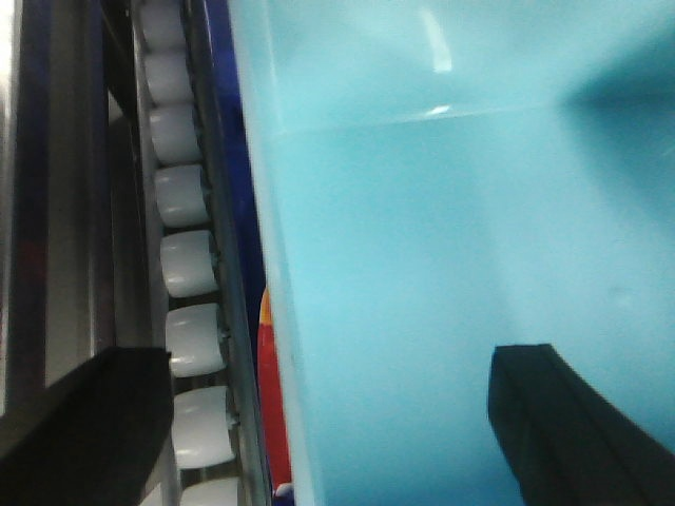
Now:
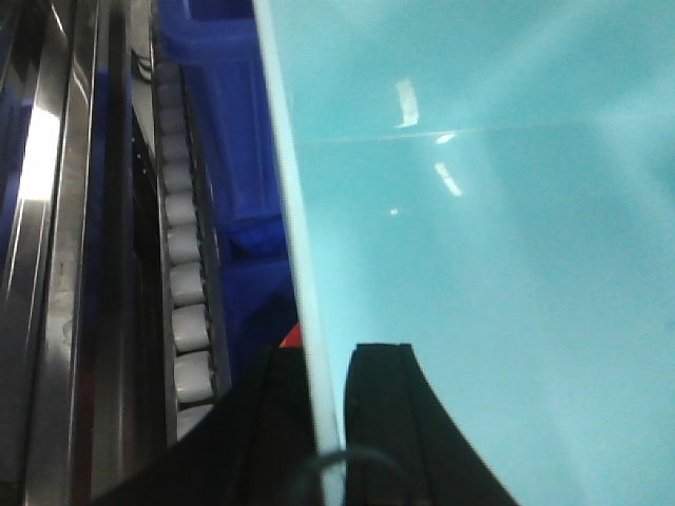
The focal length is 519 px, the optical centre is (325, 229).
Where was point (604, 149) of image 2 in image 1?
out of view
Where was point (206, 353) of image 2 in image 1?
[212, 308]
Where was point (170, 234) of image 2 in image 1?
[154, 117]
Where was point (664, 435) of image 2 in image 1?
out of view
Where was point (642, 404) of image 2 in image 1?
out of view
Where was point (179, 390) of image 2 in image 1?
[174, 361]
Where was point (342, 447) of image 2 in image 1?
moved
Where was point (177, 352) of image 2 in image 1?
[170, 300]
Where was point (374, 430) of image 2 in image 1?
on the gripper
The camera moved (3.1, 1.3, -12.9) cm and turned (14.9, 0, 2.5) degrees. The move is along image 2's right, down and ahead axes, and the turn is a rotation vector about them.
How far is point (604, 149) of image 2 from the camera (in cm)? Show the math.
Match in image 1: out of view, so can't triangulate
Estimated depth ≈ 24.8 cm
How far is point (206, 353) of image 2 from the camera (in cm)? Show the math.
Match in image 1: (212, 308)
Lens distortion: small
Without the rotation = (212, 308) rotated by (-14.9, 0, -2.5) degrees = (210, 461)
Disparity in y = 461 − 353 = 108 px
Pixels from centre = 461 − 229 = 232 px
Depth = (focal length × move down − pixels from centre × move ahead) ÷ disparity = (519 × 1.3 − 232 × (-12.9)) ÷ 108 = (674.7 − (-2992.8)) ÷ 108 = 3667.5 ÷ 108 = 34.0 cm
